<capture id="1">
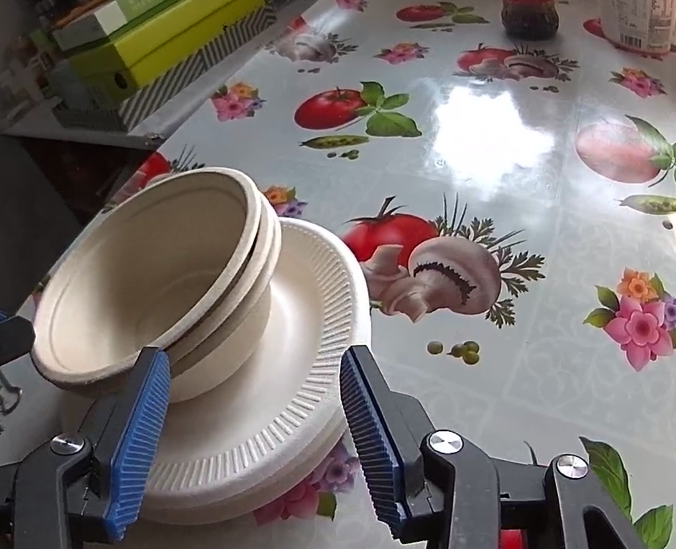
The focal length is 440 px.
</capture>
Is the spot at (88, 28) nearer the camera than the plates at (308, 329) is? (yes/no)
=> no
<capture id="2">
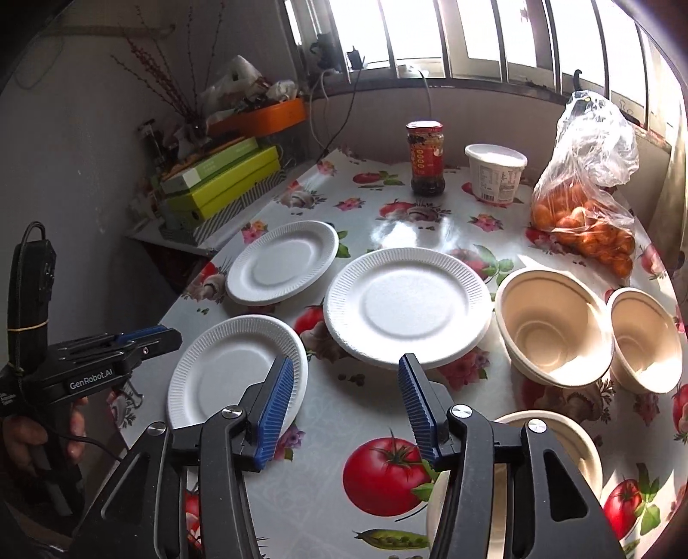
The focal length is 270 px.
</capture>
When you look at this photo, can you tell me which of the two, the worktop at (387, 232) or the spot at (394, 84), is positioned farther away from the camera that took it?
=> the spot at (394, 84)
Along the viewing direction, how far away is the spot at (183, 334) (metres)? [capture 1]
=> 0.151 m
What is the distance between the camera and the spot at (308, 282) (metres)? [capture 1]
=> 0.225 m
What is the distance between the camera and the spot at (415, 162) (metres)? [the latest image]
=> 0.421 m
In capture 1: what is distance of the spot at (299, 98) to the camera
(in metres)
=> 0.406 m
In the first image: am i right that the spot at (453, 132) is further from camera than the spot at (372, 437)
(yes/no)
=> yes
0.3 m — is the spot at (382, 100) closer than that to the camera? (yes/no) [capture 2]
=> no
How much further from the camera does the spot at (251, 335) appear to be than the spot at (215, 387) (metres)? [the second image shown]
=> 0.039 m
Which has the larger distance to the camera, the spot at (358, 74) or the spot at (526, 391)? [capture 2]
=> the spot at (358, 74)
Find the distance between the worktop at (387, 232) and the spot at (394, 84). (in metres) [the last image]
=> 0.467 m
